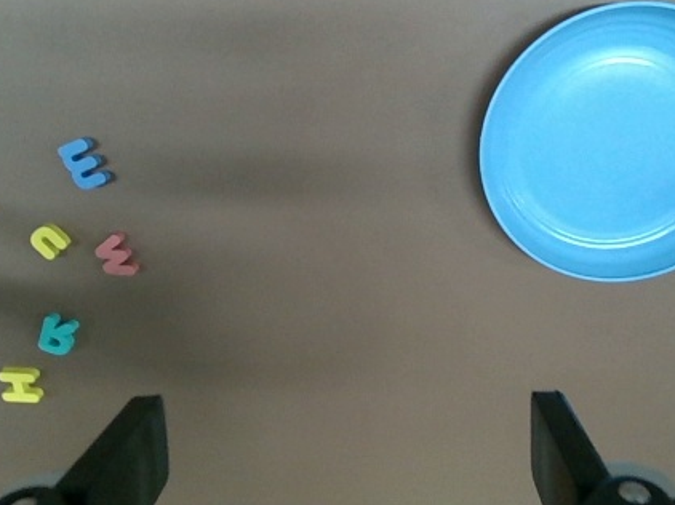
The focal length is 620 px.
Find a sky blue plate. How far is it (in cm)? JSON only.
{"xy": [631, 127], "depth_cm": 43.3}
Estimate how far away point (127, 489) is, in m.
0.126
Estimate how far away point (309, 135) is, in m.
0.449
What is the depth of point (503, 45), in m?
0.423
